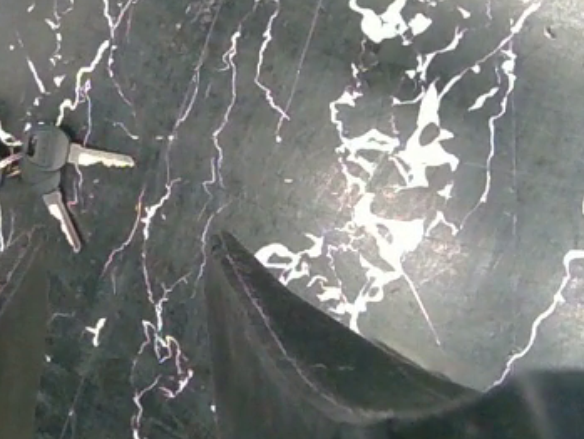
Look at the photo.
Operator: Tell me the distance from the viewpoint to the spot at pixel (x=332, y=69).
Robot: 0.291 metres
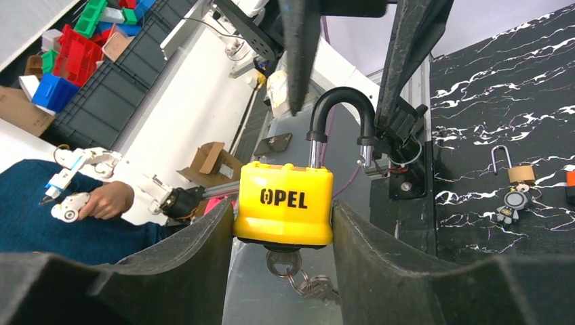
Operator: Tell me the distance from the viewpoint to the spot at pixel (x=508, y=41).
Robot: 0.590 metres
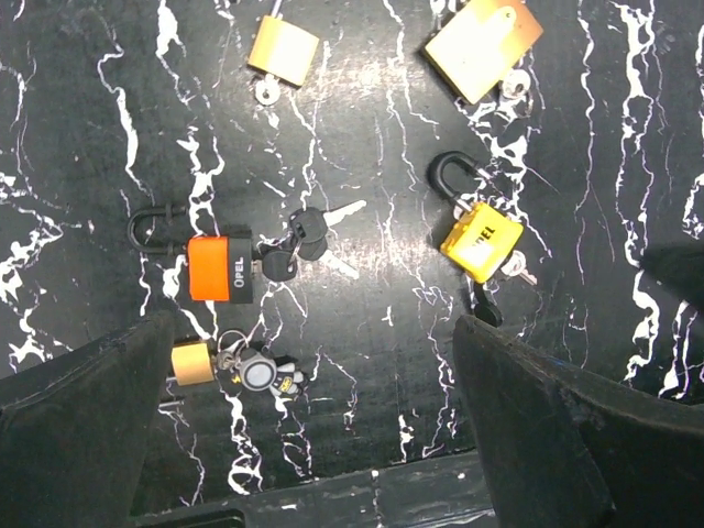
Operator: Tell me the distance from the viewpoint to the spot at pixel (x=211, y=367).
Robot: 0.331 metres
